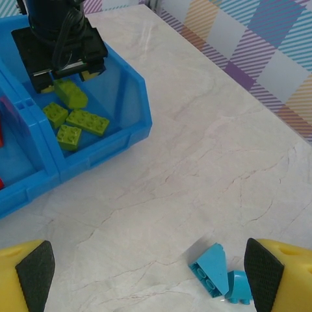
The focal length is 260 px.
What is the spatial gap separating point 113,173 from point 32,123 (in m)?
0.148

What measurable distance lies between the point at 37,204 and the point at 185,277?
0.698 feet

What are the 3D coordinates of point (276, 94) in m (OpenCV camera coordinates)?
(0.284, -0.145, 0.608)

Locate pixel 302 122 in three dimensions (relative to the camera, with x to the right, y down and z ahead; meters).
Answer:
(0.334, -0.078, 0.590)

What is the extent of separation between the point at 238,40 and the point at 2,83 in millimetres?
537

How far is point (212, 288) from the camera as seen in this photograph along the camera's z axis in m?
0.310

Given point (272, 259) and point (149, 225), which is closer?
point (272, 259)

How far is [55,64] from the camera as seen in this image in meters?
0.298

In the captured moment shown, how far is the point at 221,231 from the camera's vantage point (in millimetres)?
369

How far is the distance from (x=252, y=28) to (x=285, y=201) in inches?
15.55

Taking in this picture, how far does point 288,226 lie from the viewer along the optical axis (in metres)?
0.399

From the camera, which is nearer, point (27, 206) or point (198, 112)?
point (27, 206)

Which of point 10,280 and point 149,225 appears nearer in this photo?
point 10,280

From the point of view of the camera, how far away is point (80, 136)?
393mm

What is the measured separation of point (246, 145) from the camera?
0.479 m

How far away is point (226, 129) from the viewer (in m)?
0.491

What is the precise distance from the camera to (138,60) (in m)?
0.553
